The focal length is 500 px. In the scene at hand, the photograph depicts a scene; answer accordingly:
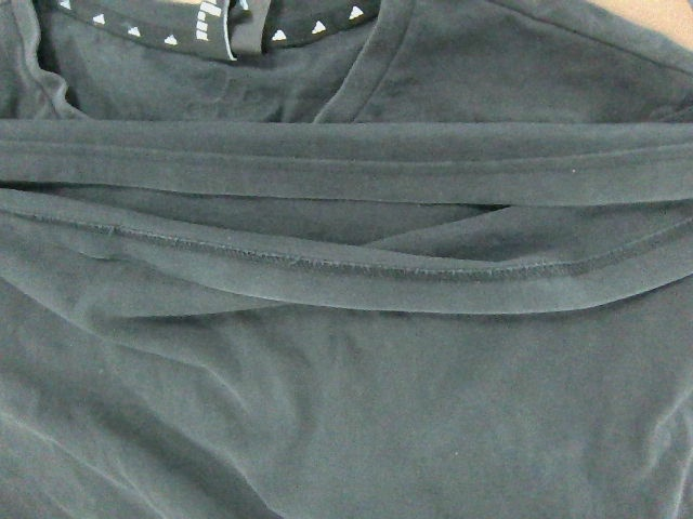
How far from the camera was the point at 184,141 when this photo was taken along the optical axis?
257 mm

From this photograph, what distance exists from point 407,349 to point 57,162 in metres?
0.213

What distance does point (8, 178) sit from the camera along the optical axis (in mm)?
273

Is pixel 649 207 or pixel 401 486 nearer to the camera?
pixel 649 207

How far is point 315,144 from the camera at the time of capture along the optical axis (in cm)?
25.2

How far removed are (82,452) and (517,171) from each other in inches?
11.00

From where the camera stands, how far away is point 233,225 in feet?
0.860

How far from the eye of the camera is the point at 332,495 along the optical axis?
26.9 centimetres

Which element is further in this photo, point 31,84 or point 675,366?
point 31,84

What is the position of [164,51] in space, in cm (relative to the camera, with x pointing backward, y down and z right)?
(-25.7, -10.6, -9.5)

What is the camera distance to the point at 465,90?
0.781 ft

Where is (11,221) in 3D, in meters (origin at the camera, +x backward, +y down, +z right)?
(-0.280, -0.021, -0.189)

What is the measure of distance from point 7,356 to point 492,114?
0.292 metres

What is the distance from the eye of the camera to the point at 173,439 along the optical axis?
28.1cm

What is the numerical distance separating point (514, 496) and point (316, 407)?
112 mm

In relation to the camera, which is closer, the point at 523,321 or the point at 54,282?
the point at 523,321

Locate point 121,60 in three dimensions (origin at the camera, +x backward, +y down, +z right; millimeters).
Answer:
(-259, -103, -117)

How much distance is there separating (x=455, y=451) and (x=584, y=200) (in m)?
0.142

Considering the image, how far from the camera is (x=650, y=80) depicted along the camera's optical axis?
8.87 inches

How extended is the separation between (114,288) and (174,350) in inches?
1.87

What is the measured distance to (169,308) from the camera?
0.887 ft
